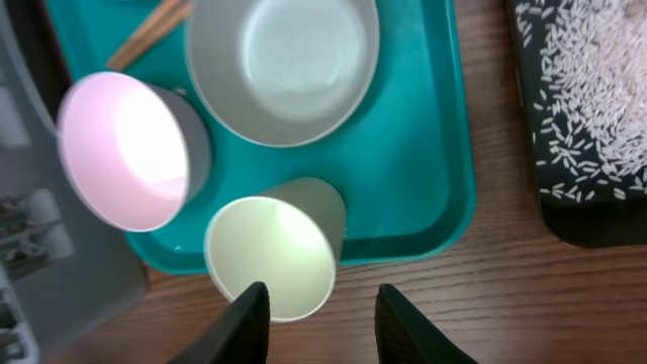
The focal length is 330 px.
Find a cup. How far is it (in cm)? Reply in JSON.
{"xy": [277, 231], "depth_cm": 22.8}
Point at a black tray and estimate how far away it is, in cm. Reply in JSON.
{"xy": [598, 222], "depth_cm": 19.6}
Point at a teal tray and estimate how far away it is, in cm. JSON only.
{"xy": [394, 160], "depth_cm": 23.2}
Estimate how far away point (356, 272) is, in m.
0.27
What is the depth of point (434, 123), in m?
0.22
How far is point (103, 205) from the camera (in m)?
0.27
